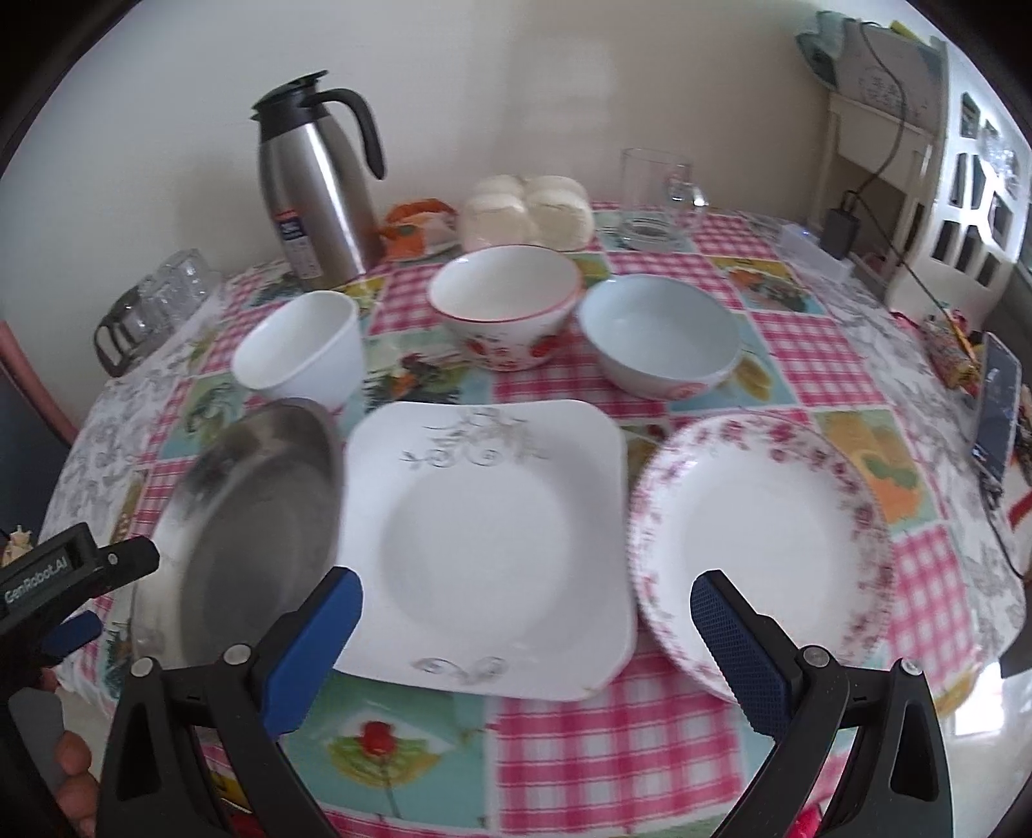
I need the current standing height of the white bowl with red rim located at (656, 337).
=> 5.2 cm
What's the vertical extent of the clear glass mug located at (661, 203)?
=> 11.0 cm
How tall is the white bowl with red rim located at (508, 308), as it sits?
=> 6.0 cm
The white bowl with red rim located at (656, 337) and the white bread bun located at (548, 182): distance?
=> 25.6 cm
